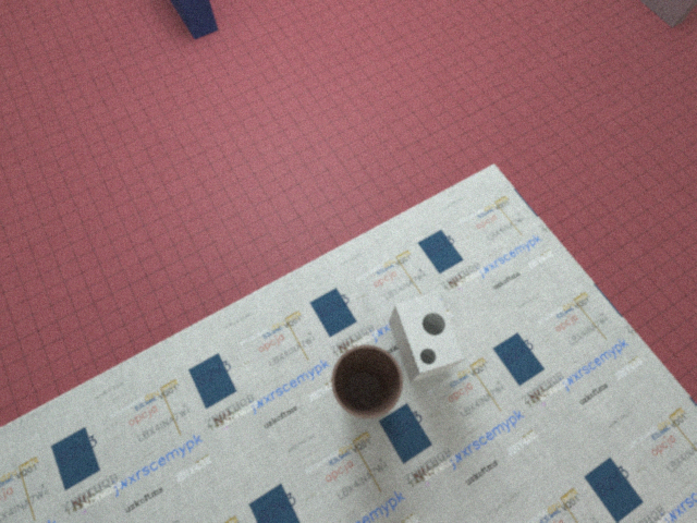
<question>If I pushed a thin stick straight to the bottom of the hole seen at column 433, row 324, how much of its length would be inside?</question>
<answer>42 mm</answer>
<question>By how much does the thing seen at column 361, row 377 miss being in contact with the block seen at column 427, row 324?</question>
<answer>25 mm</answer>
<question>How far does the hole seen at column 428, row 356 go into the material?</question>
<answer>30 mm</answer>
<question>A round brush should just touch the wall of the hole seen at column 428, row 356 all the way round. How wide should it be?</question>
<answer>17 mm</answer>
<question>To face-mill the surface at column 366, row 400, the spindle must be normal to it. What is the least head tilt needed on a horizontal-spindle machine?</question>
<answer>90 deg</answer>
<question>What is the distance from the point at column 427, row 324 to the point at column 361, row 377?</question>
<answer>104 mm</answer>
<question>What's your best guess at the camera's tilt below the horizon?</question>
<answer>68 deg</answer>
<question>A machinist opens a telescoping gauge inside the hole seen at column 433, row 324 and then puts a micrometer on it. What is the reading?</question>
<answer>26 mm</answer>
